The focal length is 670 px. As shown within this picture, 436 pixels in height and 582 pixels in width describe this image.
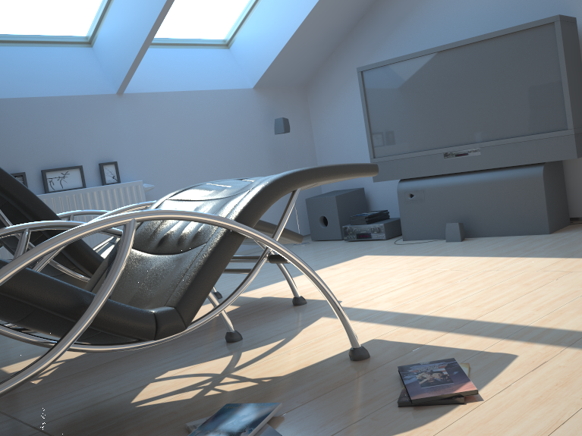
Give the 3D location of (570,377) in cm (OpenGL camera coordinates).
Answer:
(81, -46, -193)

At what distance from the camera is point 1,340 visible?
12.8 feet

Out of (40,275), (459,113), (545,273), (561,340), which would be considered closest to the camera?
(40,275)

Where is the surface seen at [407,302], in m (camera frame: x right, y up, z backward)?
(0.56, -0.40, -3.22)

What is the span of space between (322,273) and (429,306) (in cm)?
145

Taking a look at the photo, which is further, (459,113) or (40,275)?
(459,113)

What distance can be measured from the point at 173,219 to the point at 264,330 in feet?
4.24

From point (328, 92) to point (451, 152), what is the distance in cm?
187

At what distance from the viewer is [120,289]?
2381mm

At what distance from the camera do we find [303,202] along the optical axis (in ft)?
21.8

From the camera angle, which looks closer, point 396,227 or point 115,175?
point 115,175

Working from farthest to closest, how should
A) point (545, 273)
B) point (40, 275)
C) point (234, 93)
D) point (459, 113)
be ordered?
point (234, 93), point (459, 113), point (545, 273), point (40, 275)

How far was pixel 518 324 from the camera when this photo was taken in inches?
99.8

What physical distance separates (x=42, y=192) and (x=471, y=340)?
3.56 metres

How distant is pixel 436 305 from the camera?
10.0ft

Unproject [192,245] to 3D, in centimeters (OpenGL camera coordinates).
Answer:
(-33, -9, -225)

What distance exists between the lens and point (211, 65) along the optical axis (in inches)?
242

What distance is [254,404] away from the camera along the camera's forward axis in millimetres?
2062

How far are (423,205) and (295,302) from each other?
2014 millimetres

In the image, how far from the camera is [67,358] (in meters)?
3.21

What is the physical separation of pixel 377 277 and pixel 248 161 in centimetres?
253

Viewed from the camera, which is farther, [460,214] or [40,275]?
[460,214]

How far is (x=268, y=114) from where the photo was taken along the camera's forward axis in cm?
638
